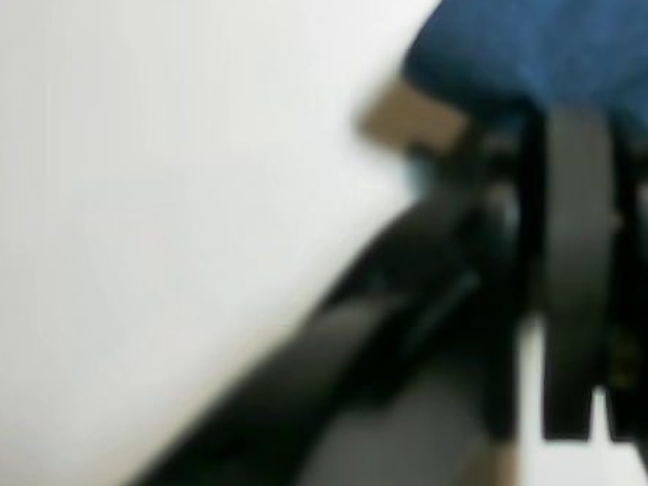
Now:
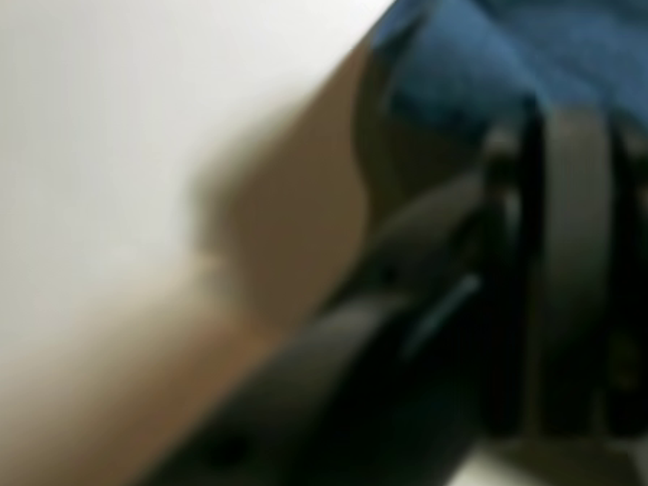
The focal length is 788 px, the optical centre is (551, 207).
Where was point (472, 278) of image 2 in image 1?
on the gripper
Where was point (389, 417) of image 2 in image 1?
on the gripper
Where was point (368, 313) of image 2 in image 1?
on the gripper
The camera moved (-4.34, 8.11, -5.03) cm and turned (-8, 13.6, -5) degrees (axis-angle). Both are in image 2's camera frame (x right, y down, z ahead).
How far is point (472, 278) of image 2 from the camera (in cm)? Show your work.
In image 1: it moves with the camera, so can't triangulate
Depth: about 8.9 cm
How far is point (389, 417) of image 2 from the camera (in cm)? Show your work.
In image 1: it moves with the camera, so can't triangulate
Depth: about 7.5 cm
